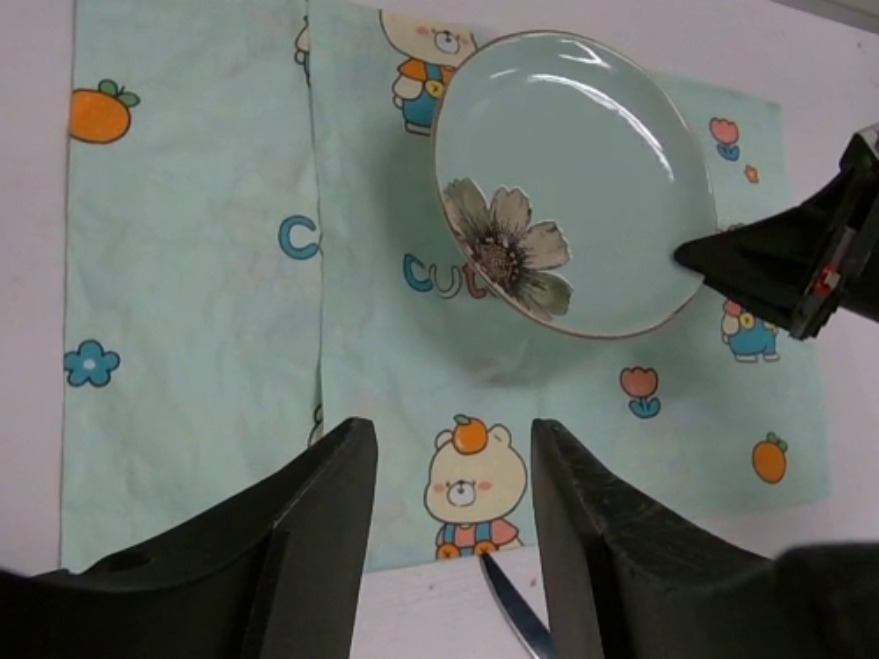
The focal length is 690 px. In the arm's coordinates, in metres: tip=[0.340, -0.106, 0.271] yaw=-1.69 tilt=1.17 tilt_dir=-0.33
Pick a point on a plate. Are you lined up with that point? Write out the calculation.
Plate: at (573, 187)
Spot straight below the gripper: (259, 484)
Error right in the image: about 0.173 m
Error up in the image: about 0.185 m
Image right, in the arm's axes = (cos(yaw), sin(yaw)) = (cos(-1.69), sin(-1.69)) = (-0.119, -0.993)
Image up, in the arm's axes = (-sin(yaw), cos(yaw)) = (0.993, -0.119)
Move = error right * image right + error up * image up = 0.173 * (-0.119, -0.993) + 0.185 * (0.993, -0.119) = (0.163, -0.194) m
Target = tip + move = (0.340, -0.106) + (0.163, -0.194) = (0.503, -0.300) m
Length of the move = sqrt(0.163^2 + (-0.194)^2) = 0.253 m
Lined up (within 0.02 m)? 0.253 >= 0.02, so no
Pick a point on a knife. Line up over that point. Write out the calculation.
Knife: at (519, 614)
Spot straight below the gripper: (259, 484)
Error right in the image: about 0.163 m
Error up in the image: about -0.079 m
Image right, in the arm's axes = (cos(yaw), sin(yaw)) = (cos(-1.69), sin(-1.69)) = (-0.119, -0.993)
Image up, in the arm's axes = (-sin(yaw), cos(yaw)) = (0.993, -0.119)
Move = error right * image right + error up * image up = 0.163 * (-0.119, -0.993) + (-0.079) * (0.993, -0.119) = (-0.098, -0.152) m
Target = tip + move = (0.340, -0.106) + (-0.098, -0.152) = (0.242, -0.258) m
Length of the move = sqrt((-0.098)^2 + (-0.152)^2) = 0.181 m
Lined up before the move (within 0.02 m)? 0.181 >= 0.02, so no
